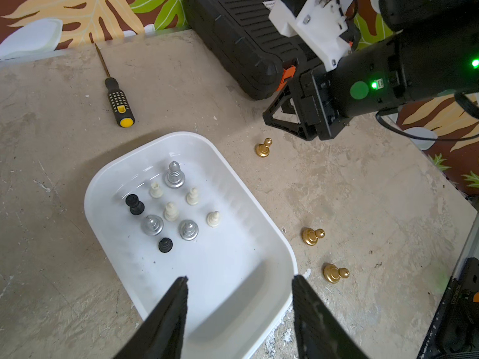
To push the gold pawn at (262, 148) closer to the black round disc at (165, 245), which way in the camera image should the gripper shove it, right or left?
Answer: left
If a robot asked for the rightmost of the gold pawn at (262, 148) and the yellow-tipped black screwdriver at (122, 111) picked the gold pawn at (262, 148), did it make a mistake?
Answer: no
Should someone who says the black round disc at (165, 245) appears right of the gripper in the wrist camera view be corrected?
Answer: yes
